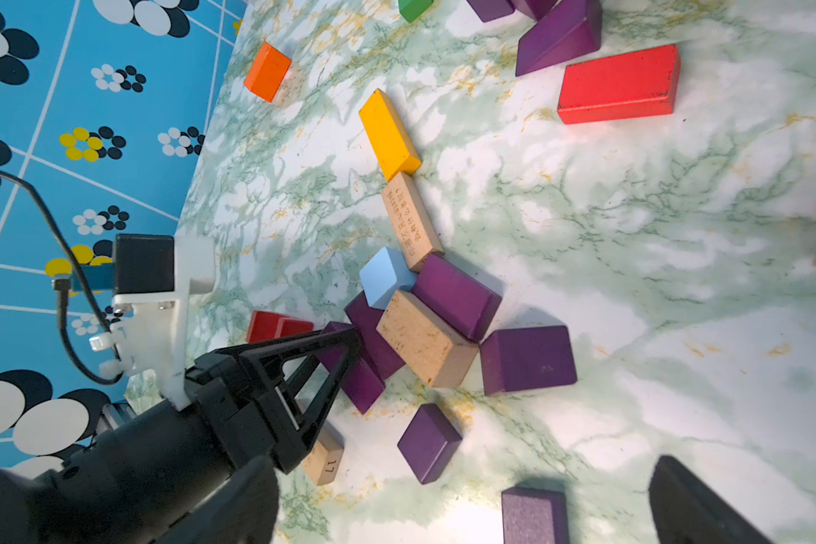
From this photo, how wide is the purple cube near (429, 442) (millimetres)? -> 31
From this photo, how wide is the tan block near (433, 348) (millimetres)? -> 33
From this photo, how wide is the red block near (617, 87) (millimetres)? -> 33
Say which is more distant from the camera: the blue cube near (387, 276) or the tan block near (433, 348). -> blue cube
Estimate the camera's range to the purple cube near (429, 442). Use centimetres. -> 22.6
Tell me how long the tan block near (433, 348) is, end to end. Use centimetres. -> 6.3
